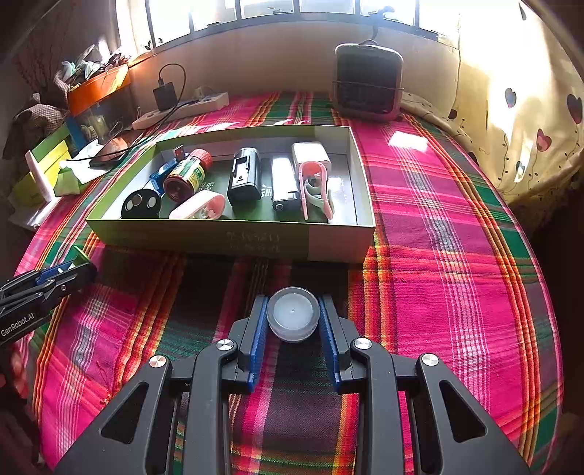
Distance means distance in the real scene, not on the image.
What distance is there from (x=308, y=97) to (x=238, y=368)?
50.6 cm

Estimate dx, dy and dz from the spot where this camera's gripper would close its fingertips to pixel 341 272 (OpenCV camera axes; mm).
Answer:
(32, -19, 13)

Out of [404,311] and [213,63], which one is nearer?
[404,311]

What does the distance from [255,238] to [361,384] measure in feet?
0.32

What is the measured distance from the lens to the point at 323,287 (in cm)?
13.7

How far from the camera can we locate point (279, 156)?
0.22m

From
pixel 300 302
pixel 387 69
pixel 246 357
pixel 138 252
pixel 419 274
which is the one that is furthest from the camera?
pixel 387 69

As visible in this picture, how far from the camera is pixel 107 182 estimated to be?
0.26m

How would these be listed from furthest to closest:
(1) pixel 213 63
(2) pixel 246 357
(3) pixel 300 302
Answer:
(1) pixel 213 63 → (3) pixel 300 302 → (2) pixel 246 357

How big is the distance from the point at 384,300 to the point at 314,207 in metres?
0.09

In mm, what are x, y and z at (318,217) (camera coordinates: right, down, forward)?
(22, -22, 174)

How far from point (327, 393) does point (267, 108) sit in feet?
1.45

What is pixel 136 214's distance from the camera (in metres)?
0.17

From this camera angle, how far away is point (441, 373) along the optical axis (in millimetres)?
56

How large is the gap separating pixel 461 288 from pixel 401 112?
1.311 ft

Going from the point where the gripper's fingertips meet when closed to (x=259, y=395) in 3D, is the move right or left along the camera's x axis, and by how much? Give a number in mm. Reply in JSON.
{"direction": "left", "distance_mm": 17}

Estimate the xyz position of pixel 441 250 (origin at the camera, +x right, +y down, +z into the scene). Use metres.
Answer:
(0.119, 0.004, 0.147)

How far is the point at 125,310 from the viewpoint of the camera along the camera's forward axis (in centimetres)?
13.0

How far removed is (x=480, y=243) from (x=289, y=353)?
0.18 m

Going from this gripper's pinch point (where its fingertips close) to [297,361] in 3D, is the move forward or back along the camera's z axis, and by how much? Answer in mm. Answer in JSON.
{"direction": "back", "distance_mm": 20}

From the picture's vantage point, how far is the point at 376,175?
8.26 inches

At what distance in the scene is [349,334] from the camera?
3.38 inches

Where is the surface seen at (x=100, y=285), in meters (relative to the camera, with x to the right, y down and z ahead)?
(-0.167, 0.036, 0.143)

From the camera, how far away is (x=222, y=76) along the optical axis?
1.438 ft

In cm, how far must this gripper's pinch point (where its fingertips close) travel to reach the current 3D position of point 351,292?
3.8

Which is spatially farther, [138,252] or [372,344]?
[138,252]

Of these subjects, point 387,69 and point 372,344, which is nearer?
point 372,344
